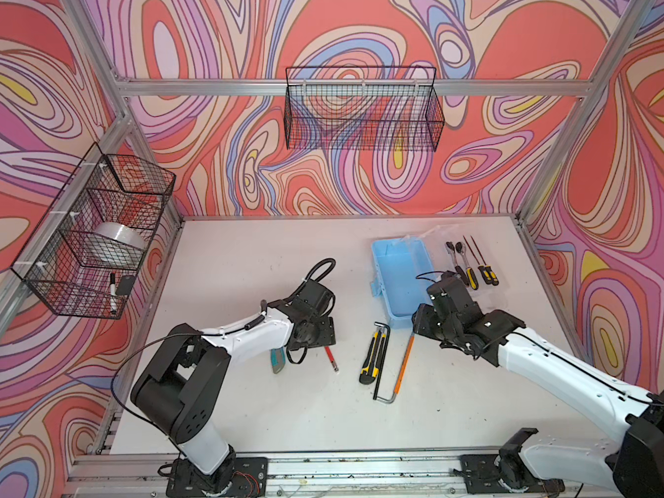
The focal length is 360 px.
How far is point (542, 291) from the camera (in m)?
1.061
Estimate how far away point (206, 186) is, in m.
1.178
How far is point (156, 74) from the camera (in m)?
0.904
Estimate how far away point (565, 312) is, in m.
1.069
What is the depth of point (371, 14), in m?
0.833
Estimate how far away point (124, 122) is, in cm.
94.1
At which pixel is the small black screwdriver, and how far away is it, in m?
(489, 270), 0.959 m
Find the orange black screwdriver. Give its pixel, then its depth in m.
(484, 273), 0.947 m
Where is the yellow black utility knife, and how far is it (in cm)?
(370, 369), 88.8 cm
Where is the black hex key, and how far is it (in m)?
(387, 339), 0.947 m
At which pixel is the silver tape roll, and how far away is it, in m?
(115, 233), 0.747 m
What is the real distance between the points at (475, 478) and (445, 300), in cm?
39.9
